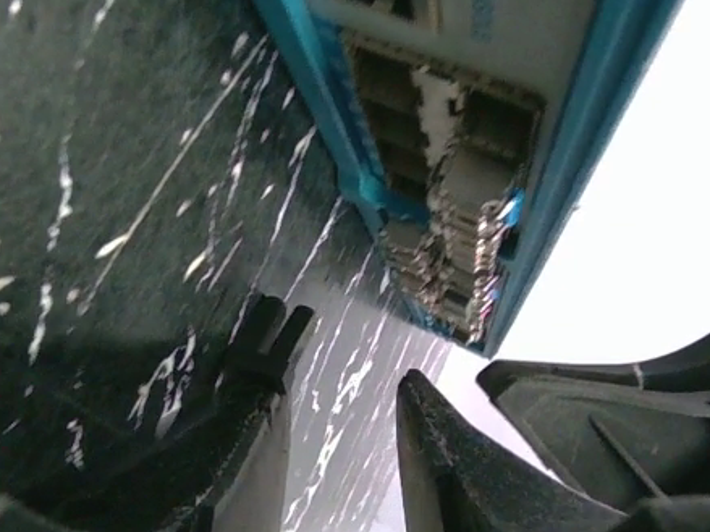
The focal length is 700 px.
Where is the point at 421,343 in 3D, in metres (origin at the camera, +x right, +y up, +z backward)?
(0.041, -0.048, -0.429)

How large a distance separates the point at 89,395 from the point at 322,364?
116mm

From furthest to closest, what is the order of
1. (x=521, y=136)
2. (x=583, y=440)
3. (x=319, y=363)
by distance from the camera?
(x=583, y=440), (x=319, y=363), (x=521, y=136)

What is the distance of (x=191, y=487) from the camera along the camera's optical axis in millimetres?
81

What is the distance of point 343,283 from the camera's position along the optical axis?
0.592 ft

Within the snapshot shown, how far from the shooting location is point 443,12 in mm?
71

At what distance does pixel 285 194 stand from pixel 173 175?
0.04 m

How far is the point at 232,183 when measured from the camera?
0.10 metres

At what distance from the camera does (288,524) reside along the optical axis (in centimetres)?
25.6

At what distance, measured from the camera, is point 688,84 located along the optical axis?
722 mm

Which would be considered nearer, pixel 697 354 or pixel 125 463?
pixel 125 463

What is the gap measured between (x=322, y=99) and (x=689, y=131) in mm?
716

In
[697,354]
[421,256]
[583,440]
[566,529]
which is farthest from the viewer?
[697,354]

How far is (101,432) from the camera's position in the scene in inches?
3.55

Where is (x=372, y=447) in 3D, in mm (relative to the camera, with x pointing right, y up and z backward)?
(11, -109, -416)

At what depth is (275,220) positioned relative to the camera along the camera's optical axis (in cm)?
11.9

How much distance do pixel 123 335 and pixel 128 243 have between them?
13 millimetres

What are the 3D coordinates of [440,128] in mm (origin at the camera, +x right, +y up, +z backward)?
(11, 18, -95)

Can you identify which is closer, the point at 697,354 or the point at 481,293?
the point at 481,293

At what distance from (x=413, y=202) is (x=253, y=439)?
0.06 metres

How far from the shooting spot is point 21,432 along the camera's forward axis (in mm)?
73

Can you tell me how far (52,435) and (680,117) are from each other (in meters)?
0.76

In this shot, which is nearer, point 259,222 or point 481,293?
point 259,222
